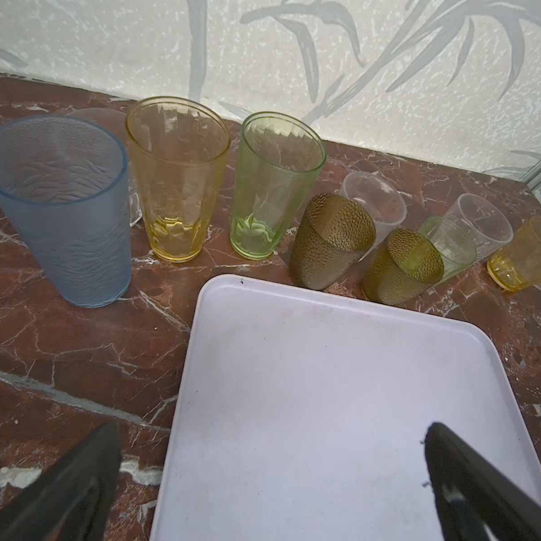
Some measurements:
[request] Is the pale lavender tray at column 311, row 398 sitting left or right of the fingertips?
a: right
b: left
[reply] a
[request] how far do the fingers have to go forward to get to the pale lavender tray
a: 152 millimeters
b: 91 millimeters
[reply] a
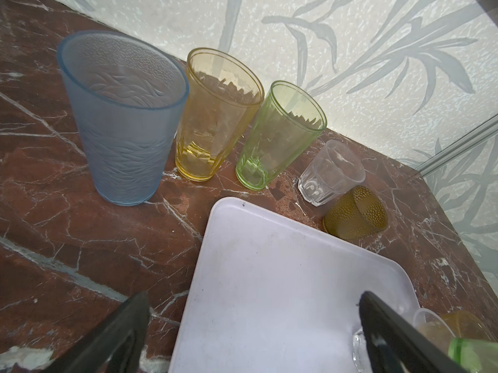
[request] Is the tray stand tall grey-blue at column 123, row 129 sitting left or right of the fingertips?
a: left
b: right
[reply] a
[request] how far do the fingers have to go forward to get to the tray stand tall grey-blue at column 123, row 129
a: 316 millimeters
b: 165 millimeters
c: 86 millimeters
d: 608 millimeters
[reply] c
